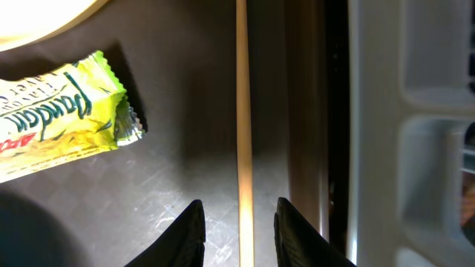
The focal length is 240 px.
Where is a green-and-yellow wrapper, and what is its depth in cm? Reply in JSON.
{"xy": [68, 117], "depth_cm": 11.3}
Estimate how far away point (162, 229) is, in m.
0.128
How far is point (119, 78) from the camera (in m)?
0.118
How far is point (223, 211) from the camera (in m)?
0.128
